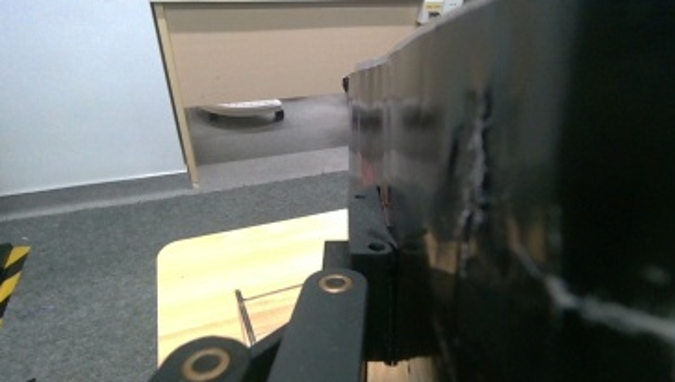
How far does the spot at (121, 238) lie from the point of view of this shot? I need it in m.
Approx. 1.381 m.
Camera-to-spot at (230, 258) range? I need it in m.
Approx. 0.477 m.
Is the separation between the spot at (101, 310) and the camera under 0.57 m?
No.
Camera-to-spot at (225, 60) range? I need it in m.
Approx. 1.422 m.
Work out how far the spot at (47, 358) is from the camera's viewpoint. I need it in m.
Approx. 1.013 m.
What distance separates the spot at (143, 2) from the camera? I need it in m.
Approx. 1.231 m.
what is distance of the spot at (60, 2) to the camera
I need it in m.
Approx. 1.166 m.
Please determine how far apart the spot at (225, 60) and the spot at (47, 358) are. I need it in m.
Approx. 1.023 m.
